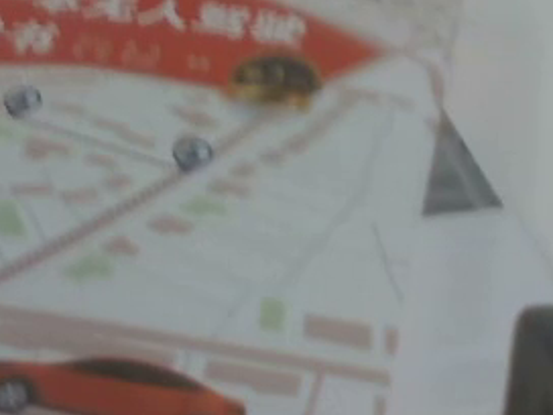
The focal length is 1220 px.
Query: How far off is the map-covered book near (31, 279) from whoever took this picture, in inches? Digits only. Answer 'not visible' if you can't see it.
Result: 11.7
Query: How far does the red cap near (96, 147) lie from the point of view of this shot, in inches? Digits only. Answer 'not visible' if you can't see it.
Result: not visible
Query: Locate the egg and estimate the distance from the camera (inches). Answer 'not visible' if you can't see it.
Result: not visible
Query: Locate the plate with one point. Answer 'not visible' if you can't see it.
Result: not visible
